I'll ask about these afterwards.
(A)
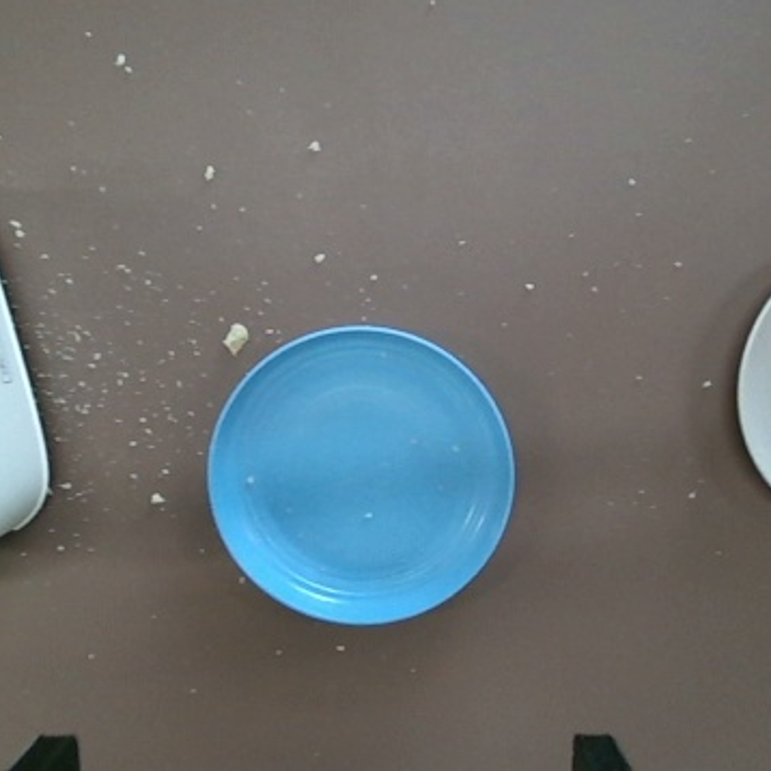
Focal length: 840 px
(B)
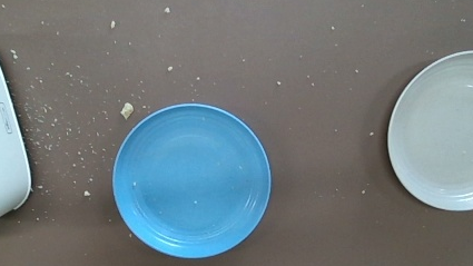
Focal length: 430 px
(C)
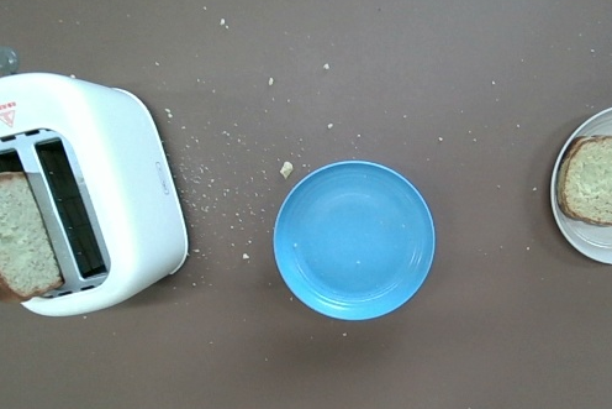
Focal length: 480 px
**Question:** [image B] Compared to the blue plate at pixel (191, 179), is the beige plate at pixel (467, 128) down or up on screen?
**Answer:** up

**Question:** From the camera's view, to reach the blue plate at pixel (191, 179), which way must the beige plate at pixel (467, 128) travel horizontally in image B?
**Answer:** left

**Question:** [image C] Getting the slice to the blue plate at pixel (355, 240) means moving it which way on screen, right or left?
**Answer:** right

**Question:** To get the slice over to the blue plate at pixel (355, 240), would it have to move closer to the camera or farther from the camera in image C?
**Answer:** farther

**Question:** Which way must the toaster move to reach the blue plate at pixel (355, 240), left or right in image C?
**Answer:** right

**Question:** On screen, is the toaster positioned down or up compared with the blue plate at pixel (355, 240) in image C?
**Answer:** up

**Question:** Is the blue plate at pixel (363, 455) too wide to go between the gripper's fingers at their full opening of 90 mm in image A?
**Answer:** yes

